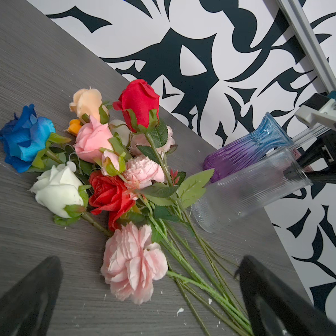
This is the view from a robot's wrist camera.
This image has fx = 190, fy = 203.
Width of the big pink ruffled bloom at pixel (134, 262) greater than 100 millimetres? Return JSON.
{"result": false}
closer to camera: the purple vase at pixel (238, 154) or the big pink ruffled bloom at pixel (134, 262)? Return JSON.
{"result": "big pink ruffled bloom"}
